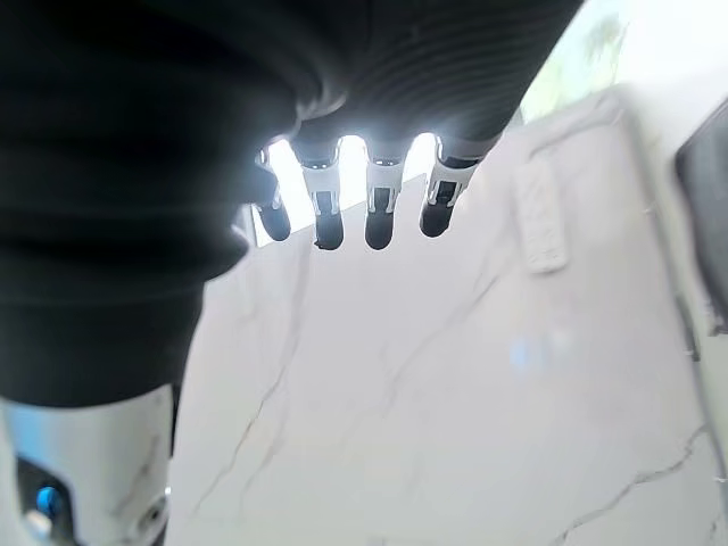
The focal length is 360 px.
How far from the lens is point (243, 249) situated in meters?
0.075

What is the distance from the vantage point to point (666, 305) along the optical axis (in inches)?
24.93

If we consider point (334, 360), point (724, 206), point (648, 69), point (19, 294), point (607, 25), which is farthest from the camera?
point (334, 360)

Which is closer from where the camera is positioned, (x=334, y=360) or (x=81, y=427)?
(x=81, y=427)

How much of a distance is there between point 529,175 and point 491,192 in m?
0.079

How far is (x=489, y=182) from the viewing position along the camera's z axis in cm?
79.0

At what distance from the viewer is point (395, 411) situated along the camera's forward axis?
0.866 m

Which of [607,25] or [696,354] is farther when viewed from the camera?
[607,25]

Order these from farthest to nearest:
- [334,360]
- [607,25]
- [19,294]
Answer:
[334,360], [607,25], [19,294]

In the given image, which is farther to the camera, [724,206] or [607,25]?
[607,25]

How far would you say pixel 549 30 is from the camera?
0.064 m

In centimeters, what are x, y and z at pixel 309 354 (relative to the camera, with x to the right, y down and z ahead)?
(-10.6, 17.8, 100.1)

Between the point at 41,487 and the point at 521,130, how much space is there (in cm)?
90.1

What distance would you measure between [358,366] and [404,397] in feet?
0.454

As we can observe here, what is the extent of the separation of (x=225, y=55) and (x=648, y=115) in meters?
0.712

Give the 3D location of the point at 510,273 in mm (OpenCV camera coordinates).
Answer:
(347, -37, 764)

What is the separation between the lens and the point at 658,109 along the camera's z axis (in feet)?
1.626

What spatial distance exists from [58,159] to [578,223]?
2.740ft

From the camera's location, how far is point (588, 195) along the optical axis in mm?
700

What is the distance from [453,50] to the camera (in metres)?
0.063

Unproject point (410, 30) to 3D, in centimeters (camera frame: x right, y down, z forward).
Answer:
(1.0, -4.2, 5.8)

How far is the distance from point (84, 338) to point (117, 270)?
0.012m

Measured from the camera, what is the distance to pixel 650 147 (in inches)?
21.91
